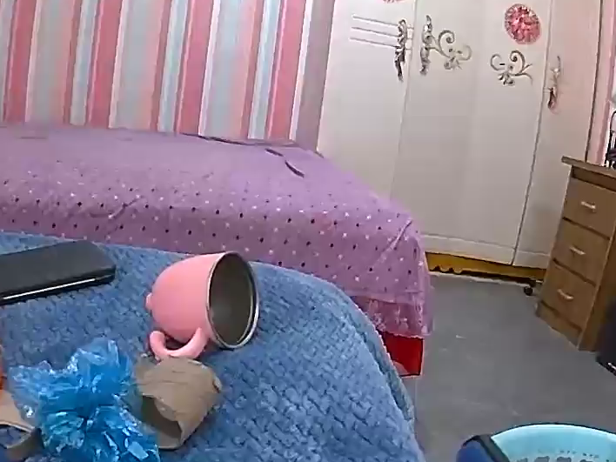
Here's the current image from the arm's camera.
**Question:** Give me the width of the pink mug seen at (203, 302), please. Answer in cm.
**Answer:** Around 9.6 centimeters

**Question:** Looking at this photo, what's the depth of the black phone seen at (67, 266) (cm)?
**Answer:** Around 52.8 centimeters

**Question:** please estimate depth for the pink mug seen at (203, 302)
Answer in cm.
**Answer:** Around 40.2 centimeters

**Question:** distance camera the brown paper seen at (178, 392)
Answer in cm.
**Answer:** Around 31.6 centimeters

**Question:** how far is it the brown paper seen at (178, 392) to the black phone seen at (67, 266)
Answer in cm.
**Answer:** Around 26.5 centimeters

